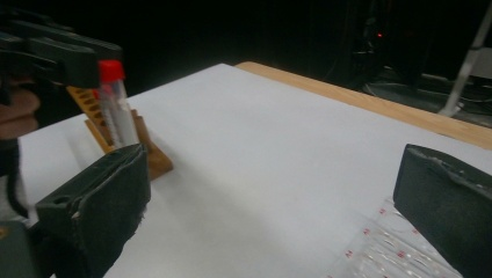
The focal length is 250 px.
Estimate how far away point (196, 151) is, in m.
0.397
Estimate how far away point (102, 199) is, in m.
0.062
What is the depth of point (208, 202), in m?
0.310
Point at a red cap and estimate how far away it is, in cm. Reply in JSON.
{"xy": [111, 73], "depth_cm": 16.1}
